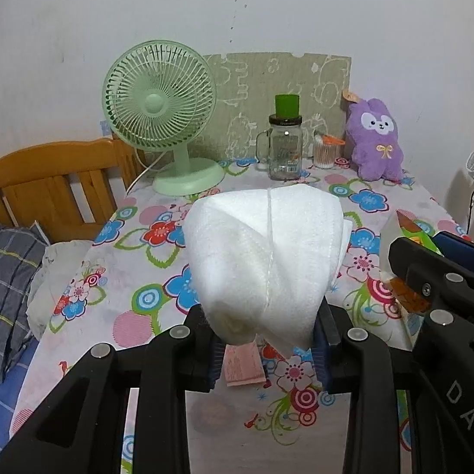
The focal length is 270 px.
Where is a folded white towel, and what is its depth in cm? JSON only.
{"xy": [267, 257], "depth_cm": 9.0}
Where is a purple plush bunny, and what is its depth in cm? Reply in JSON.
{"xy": [377, 138], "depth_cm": 57.1}
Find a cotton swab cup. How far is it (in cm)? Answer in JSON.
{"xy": [325, 153], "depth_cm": 62.8}
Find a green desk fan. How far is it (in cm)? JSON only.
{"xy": [161, 114], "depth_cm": 41.3}
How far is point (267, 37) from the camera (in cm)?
54.0
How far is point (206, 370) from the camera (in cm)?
6.8
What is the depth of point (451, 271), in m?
0.081
